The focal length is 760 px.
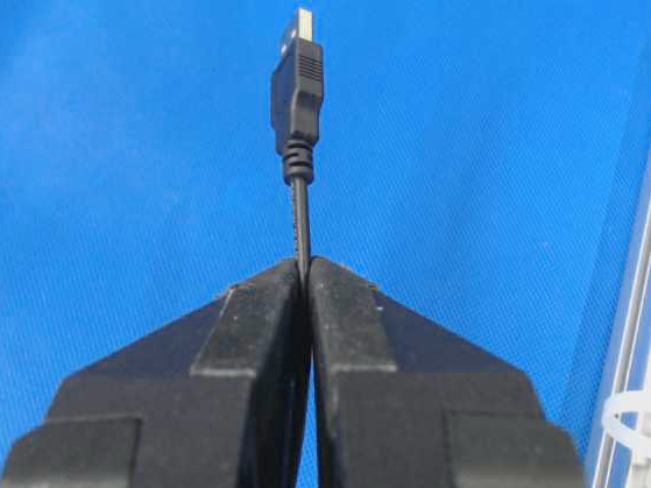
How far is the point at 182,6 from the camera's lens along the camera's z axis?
12.09 inches

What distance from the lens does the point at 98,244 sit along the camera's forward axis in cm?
27.1

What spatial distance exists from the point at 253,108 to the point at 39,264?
98 millimetres

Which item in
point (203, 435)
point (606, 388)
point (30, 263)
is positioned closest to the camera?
point (203, 435)

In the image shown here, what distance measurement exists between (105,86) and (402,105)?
116 mm

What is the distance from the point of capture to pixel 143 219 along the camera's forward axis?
10.82 inches

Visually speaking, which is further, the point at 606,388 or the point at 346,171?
the point at 346,171

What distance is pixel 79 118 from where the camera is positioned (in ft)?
0.953

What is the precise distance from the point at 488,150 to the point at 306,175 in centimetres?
13.0

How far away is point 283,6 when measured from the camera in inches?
12.19

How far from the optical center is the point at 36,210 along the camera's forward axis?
0.904 ft

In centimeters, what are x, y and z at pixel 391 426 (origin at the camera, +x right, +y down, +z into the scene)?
(0.6, 1.8, 7.3)

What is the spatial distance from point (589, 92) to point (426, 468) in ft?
0.837

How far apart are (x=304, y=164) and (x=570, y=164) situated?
14.5 centimetres

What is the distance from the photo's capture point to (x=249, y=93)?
294 mm

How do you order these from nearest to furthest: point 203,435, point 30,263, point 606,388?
point 203,435 < point 606,388 < point 30,263

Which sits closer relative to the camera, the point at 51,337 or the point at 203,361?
the point at 203,361

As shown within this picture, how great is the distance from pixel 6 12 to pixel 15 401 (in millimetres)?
163

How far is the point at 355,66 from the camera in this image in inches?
11.55

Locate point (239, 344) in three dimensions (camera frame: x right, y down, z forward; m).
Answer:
(-0.011, 0.013, 0.095)

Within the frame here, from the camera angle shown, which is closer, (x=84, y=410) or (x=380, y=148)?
(x=84, y=410)

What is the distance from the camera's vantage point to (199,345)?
9.4cm

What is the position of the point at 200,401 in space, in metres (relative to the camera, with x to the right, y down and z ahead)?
(-0.013, 0.016, 0.076)
